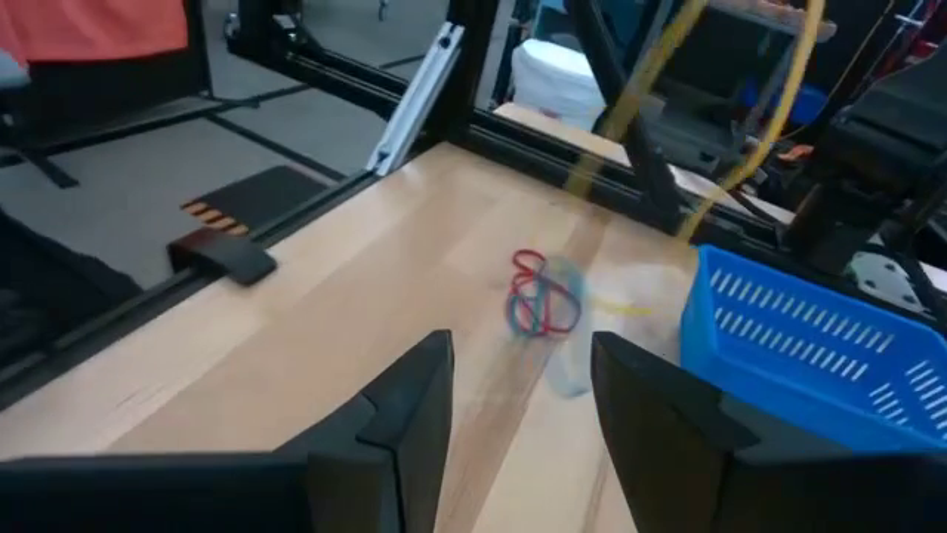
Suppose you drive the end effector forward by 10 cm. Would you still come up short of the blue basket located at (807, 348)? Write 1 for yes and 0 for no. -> 1
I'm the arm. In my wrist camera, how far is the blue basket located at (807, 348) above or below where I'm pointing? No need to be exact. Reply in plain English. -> Go 11 cm down.
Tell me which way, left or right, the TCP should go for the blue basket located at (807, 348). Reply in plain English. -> Going by the photo, right.
